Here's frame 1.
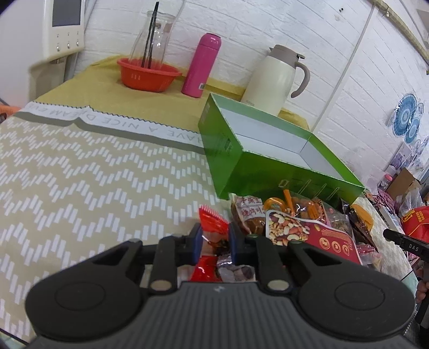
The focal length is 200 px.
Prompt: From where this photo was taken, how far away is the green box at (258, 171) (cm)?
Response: 22.1

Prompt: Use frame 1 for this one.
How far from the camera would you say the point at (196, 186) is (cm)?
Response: 23.8

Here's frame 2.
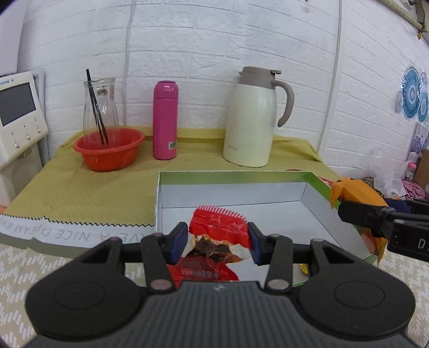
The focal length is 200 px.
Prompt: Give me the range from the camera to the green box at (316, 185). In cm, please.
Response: 34.4

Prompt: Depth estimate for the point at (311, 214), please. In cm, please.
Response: 35.0

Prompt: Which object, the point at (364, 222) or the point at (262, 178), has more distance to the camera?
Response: point at (262, 178)

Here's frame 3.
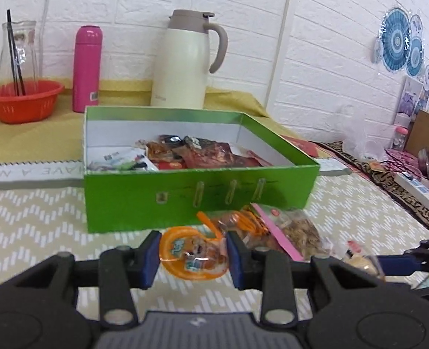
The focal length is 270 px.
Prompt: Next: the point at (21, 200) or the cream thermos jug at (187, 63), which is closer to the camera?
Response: point at (21, 200)

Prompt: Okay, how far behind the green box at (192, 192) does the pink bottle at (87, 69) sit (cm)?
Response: 25.7

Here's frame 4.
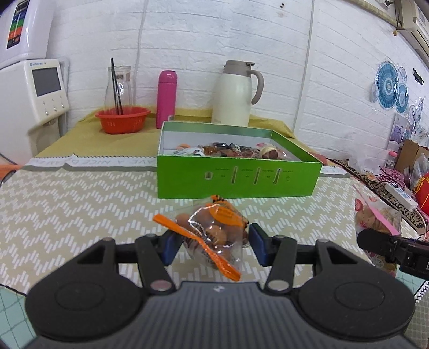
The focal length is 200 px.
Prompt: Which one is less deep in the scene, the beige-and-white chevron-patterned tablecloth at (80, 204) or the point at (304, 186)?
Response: beige-and-white chevron-patterned tablecloth at (80, 204)

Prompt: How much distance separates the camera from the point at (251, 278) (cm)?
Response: 18.6

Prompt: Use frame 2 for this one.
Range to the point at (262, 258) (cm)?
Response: 10.1

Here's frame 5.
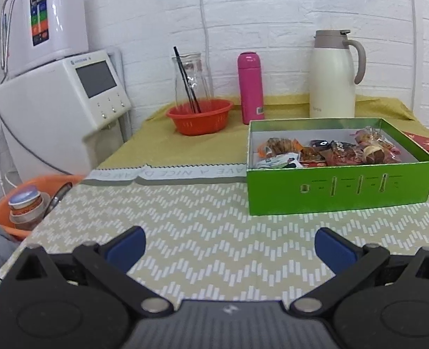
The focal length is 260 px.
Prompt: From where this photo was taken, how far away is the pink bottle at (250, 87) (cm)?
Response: 66.6

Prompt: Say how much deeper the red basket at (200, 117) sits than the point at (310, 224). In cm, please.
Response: 31.5

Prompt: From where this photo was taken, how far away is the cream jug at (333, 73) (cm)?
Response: 57.7

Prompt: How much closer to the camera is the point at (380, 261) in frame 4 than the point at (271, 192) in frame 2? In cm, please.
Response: 23.2

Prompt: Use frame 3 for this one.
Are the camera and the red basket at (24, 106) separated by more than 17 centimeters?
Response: yes

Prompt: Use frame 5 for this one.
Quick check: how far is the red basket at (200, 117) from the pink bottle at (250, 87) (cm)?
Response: 16.7

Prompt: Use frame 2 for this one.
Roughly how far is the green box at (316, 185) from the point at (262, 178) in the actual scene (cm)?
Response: 10.8

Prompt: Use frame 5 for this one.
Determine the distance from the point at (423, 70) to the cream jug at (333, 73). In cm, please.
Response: 38.2

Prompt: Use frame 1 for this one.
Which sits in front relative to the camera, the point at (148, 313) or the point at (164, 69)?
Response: point at (148, 313)

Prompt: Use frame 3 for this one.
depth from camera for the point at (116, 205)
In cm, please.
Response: 23.8

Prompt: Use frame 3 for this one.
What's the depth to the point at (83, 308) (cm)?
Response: 17.4

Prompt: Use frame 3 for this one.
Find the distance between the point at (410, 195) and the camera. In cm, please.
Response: 71.9

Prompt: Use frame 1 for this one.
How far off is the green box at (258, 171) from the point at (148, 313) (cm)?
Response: 19.2

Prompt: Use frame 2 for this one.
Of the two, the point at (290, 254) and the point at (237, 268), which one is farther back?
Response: point at (237, 268)

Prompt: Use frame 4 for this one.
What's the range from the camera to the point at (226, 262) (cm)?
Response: 11.6

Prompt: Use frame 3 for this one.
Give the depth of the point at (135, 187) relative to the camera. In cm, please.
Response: 23.7

